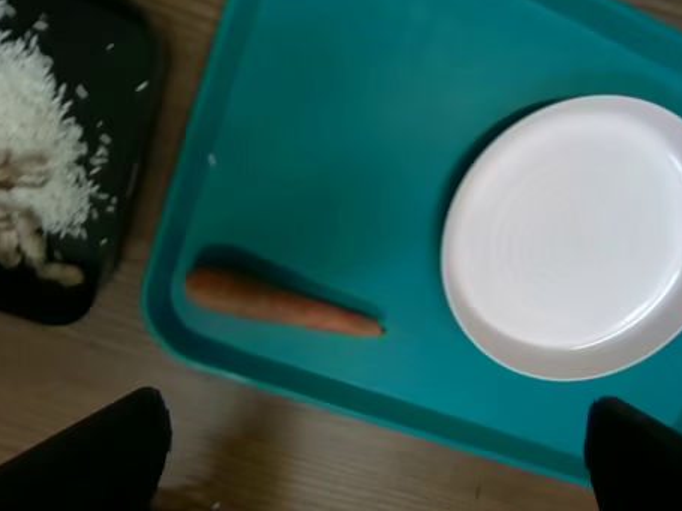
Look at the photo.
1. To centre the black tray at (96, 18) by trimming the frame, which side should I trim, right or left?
right
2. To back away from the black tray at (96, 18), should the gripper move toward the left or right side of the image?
right
